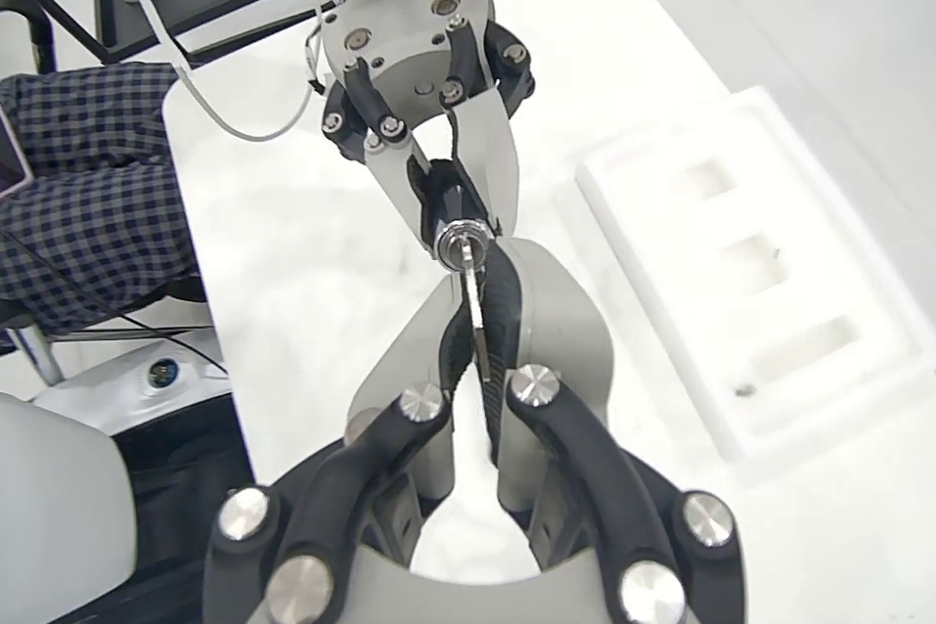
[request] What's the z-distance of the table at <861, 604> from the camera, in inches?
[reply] I'd say 14.1 inches.
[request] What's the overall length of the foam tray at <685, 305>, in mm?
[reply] Approximately 311 millimetres.
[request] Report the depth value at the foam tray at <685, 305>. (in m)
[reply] Estimated at 0.413 metres.
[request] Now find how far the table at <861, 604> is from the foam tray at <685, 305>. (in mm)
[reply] Close to 287 millimetres.
